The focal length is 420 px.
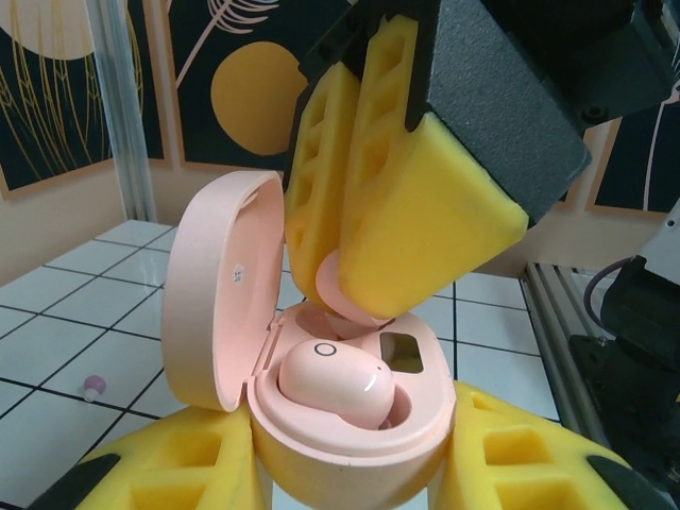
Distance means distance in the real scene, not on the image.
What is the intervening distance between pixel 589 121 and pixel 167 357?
0.120m

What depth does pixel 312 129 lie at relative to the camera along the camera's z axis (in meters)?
0.116

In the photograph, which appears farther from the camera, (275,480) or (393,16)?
(393,16)

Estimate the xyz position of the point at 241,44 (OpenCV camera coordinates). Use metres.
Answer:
(-0.153, -0.340, 0.665)

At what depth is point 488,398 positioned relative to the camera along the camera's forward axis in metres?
0.080

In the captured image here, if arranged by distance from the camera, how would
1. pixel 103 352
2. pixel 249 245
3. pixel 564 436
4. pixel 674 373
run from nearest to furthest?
pixel 564 436 → pixel 249 245 → pixel 674 373 → pixel 103 352

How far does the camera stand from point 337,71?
0.111 meters

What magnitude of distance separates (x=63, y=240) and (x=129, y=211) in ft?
0.513

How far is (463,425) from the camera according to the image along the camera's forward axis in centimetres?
7.0

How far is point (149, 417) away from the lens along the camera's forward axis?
382mm

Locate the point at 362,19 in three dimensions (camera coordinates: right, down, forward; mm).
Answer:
(7, -67, 118)

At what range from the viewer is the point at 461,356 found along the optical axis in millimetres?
481

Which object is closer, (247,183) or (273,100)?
(247,183)

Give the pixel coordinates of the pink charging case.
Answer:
(356,441)

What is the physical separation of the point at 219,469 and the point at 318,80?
107 millimetres

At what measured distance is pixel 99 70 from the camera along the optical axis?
0.696 metres

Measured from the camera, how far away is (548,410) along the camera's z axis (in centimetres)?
41.2

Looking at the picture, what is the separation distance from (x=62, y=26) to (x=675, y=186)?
3.076ft
